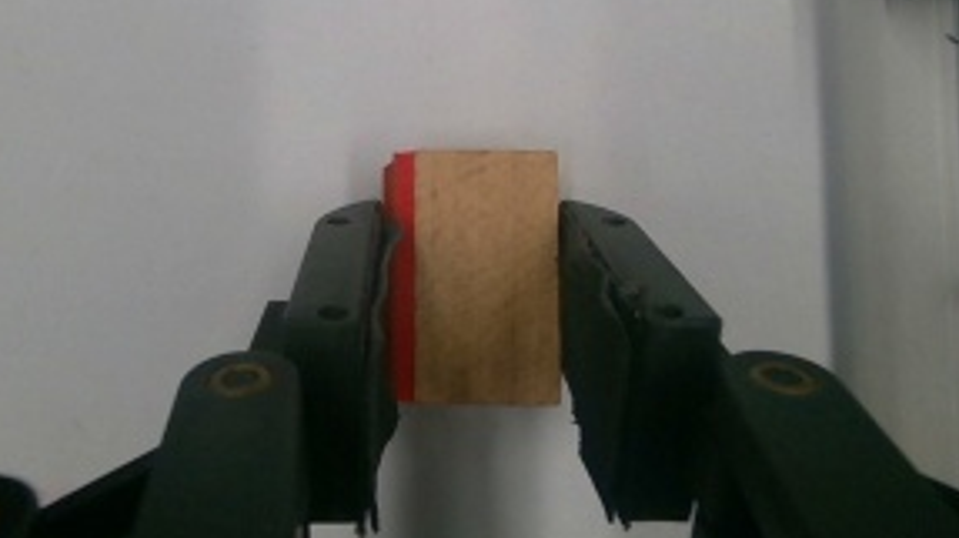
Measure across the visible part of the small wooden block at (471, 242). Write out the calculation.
True size ≈ 3.0 cm
Endpoints: (470, 150), (475, 401)
Size in the image = √((475 - 470)² + (401 - 150)²) = 251 px
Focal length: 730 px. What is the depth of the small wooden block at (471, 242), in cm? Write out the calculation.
Depth = focal length · true size / size in the image = 730 · 3.0 / 251 = 8.7 cm
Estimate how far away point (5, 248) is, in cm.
11.9
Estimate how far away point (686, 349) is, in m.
0.07
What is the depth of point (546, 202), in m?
0.09
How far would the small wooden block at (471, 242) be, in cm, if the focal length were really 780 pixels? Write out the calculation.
Depth = focal length · true size / size in the image = 780 · 3.0 / 251 = 9.3 cm
